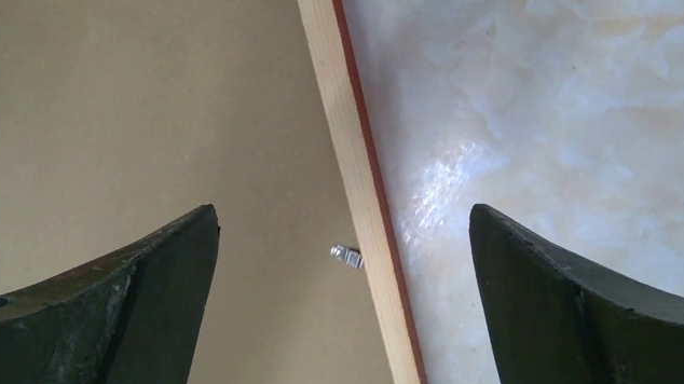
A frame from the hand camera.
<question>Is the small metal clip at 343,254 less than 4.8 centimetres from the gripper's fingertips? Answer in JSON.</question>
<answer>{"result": false}</answer>
